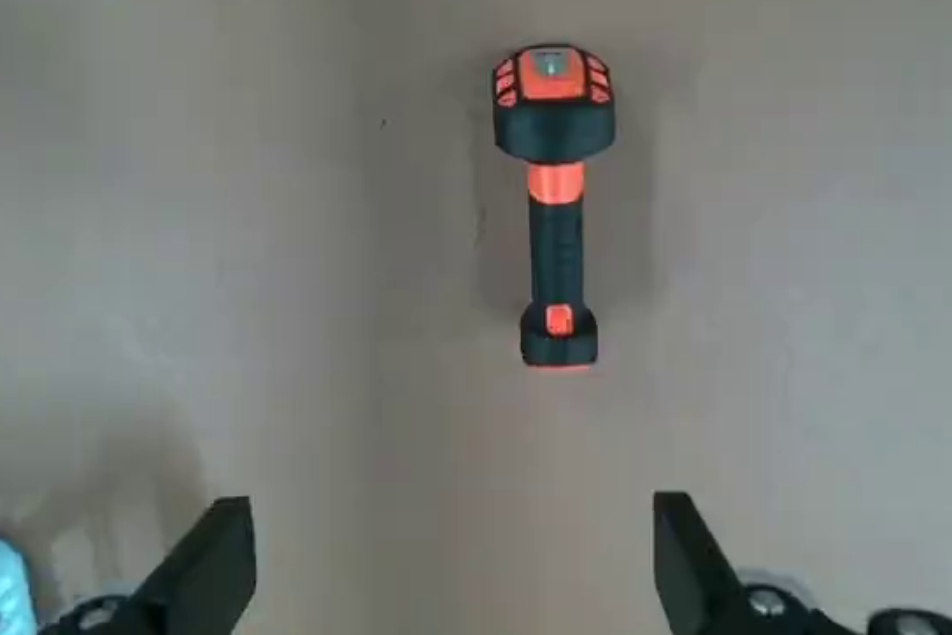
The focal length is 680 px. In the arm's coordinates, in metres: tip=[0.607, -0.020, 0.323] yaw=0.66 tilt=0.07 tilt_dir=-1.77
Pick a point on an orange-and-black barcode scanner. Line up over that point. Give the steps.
Orange-and-black barcode scanner: at (554, 99)
Where the gripper would land: (508, 268)
Gap right in the picture ≈ 0.028 m
Gap up in the picture ≈ 0.106 m
Picture right, in the arm's axes = (cos(yaw), sin(yaw)) = (cos(0.66), sin(0.66)) = (0.790, 0.613)
Picture up, in the arm's axes = (-sin(yaw), cos(yaw)) = (-0.613, 0.790)
Move = gap right * picture right + gap up * picture up = 0.028 * (0.790, 0.613) + 0.106 * (-0.613, 0.790) = (-0.043, 0.101) m
Target = tip + move = (0.607, -0.020) + (-0.043, 0.101) = (0.564, 0.081) m
Length of the move = sqrt((-0.043)^2 + 0.101^2) = 0.110 m
Lined up before the move (within 0.02 m)? 0.110 >= 0.02, so no
